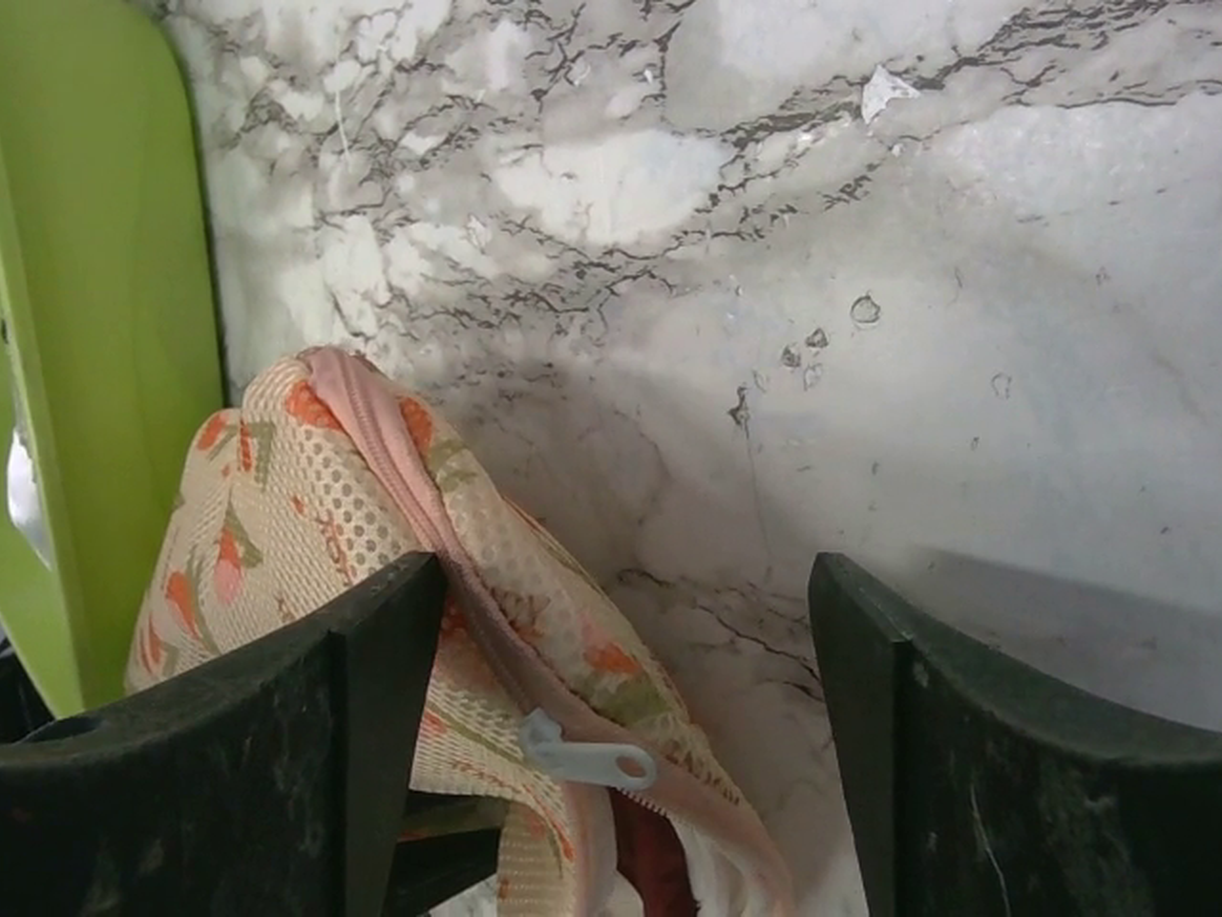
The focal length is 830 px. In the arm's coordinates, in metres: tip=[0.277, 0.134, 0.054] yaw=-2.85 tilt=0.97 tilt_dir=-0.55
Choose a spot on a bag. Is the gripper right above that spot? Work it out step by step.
Bag: at (335, 482)
Spot straight below the gripper: (762, 518)
Gap right in the picture ≈ -0.048 m
Gap up in the picture ≈ 0.012 m
Picture right, in the arm's axes = (cos(yaw), sin(yaw)) = (cos(-2.85), sin(-2.85)) = (-0.958, -0.287)
Picture up, in the arm's axes = (-sin(yaw), cos(yaw)) = (0.287, -0.958)
Move = gap right · picture right + gap up · picture up = -0.048 · (-0.958, -0.287) + 0.012 · (0.287, -0.958) = (0.049, 0.002) m
Target = tip + move = (0.277, 0.134) + (0.049, 0.002) = (0.326, 0.136) m
Distance to move = √(0.049² + 0.002²) = 0.049 m
Lined up (within 0.02 m)? 0.049 ≥ 0.02, so no
